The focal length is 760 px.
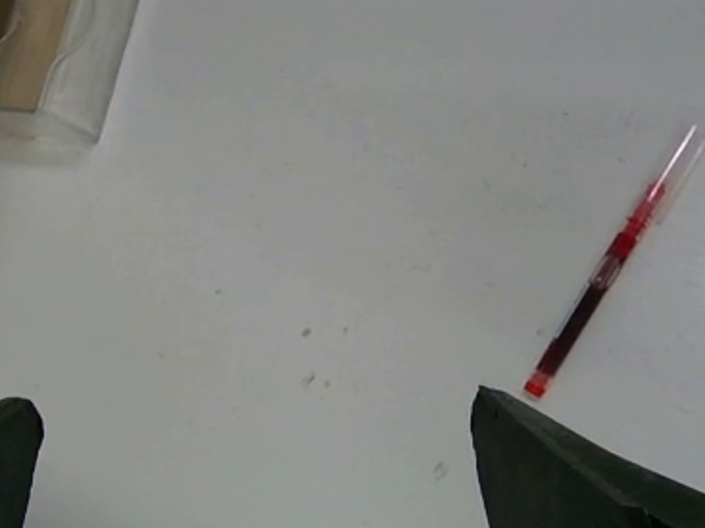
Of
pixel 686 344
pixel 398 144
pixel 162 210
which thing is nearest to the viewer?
pixel 686 344

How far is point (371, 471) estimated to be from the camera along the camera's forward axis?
0.39 meters

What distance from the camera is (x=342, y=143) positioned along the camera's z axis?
17.79 inches

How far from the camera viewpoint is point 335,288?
0.43m

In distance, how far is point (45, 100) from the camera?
1.623 feet

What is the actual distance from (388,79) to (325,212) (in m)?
0.09

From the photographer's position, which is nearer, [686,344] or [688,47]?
[686,344]

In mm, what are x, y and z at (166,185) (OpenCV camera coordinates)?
(-126, -53, 507)

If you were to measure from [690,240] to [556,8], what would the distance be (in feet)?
0.47

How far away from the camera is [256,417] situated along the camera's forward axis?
0.43 m

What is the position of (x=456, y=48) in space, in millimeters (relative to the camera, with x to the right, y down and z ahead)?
(56, -118, 434)

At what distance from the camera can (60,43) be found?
57.4 cm

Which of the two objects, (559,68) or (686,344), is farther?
(559,68)

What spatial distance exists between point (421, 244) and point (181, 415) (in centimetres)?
17.9

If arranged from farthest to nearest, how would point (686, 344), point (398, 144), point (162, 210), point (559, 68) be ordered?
point (162, 210) > point (398, 144) > point (559, 68) > point (686, 344)

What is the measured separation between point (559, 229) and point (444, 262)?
5.9 cm

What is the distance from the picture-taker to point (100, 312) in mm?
506

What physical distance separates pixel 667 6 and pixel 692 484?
226 mm

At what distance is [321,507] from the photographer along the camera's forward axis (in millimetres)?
398

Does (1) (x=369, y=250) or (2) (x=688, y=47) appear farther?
(1) (x=369, y=250)

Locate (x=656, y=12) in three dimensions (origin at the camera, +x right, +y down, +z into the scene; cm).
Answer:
(14.6, -12.1, 39.0)

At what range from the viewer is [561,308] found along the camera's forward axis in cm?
37.2

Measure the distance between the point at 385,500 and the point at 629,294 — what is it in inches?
6.08
